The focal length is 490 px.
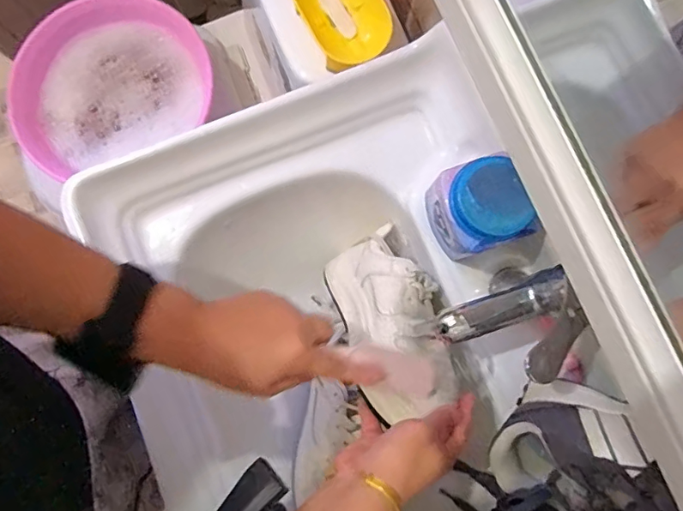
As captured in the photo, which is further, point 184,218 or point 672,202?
point 184,218

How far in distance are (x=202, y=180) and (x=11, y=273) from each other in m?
0.259

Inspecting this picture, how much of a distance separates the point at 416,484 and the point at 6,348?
1.161ft

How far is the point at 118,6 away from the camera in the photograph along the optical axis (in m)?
0.787

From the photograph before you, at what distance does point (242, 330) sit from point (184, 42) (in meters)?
0.638

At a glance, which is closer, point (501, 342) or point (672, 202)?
point (672, 202)

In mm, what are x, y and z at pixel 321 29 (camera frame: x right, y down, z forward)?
(-26, -285, 592)

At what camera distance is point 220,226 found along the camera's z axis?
0.591m

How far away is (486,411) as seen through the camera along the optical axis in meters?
0.581

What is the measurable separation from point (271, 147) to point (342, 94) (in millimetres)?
103

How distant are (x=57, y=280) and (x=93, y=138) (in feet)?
1.801

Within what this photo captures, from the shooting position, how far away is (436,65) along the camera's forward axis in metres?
0.546

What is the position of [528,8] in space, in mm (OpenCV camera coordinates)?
(229, -308, 590)

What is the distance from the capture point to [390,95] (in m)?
0.566

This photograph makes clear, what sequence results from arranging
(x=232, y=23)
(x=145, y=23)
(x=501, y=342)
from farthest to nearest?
(x=232, y=23)
(x=145, y=23)
(x=501, y=342)

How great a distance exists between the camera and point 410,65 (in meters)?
0.549

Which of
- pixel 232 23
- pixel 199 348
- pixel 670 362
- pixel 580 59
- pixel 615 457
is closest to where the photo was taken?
pixel 670 362

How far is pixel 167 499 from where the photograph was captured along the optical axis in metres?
0.514

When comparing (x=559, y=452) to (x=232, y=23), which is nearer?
(x=559, y=452)

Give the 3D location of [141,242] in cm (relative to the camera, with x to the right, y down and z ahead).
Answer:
(-24.2, -1.8, 58.1)

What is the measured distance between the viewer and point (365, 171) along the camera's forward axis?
587mm

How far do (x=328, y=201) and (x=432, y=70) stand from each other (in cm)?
19.5

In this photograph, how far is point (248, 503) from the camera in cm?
34.5
